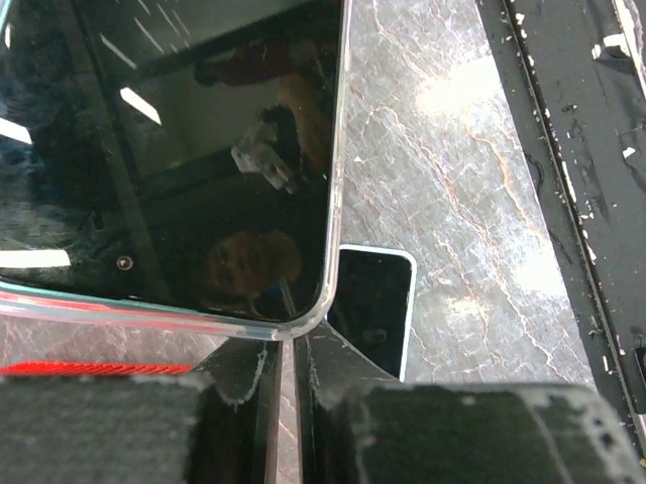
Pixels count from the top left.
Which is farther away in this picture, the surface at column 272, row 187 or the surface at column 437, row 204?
The surface at column 437, row 204 is further away.

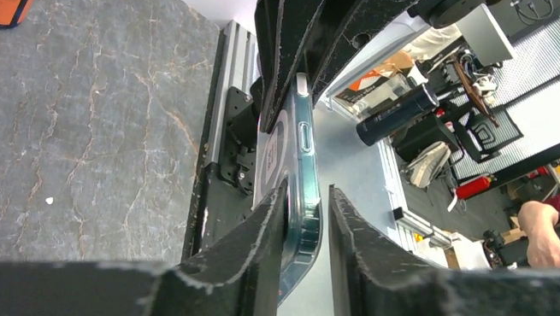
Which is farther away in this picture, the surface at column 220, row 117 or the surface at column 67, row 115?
The surface at column 220, row 117 is further away.

